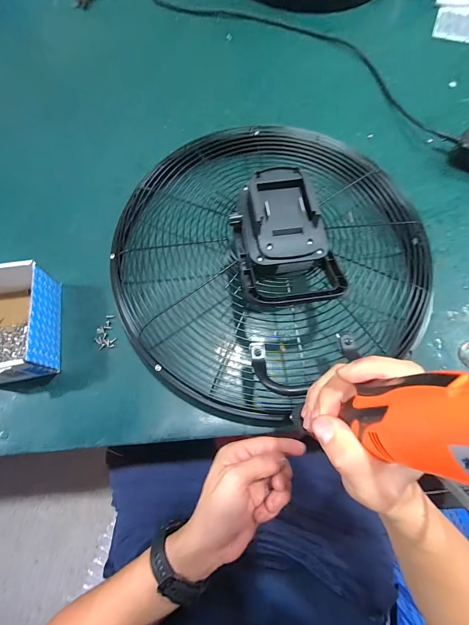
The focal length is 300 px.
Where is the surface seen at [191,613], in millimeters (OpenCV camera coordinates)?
(-43, 289, 288)

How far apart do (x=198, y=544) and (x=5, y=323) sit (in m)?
0.365

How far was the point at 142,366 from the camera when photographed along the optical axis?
0.392m

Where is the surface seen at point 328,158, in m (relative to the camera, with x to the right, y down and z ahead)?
(0.135, -0.224, 0.431)

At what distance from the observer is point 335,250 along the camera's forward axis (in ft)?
1.446

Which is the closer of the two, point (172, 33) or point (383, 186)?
point (383, 186)

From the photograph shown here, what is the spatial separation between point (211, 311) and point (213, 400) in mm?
123

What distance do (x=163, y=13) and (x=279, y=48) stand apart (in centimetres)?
26.2

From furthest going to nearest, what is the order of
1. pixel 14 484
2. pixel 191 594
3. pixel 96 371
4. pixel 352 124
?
pixel 14 484 → pixel 352 124 → pixel 96 371 → pixel 191 594

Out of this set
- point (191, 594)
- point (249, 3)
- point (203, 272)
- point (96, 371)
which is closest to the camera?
point (191, 594)

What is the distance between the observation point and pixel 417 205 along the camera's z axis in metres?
0.496

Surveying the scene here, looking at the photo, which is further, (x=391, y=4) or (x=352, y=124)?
(x=391, y=4)

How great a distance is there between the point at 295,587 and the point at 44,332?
1.361 ft

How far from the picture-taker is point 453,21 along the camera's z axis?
624 millimetres

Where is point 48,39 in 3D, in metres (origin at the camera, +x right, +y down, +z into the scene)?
(-0.366, -0.537, 0.563)

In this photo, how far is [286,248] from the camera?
1.090 feet

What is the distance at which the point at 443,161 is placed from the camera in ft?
1.721

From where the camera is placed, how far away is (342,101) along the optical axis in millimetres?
555

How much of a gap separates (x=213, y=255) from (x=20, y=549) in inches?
44.80

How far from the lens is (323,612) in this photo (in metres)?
0.316

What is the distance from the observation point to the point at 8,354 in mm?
377

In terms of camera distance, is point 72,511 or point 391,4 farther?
point 72,511

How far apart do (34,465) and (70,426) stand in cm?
84.6
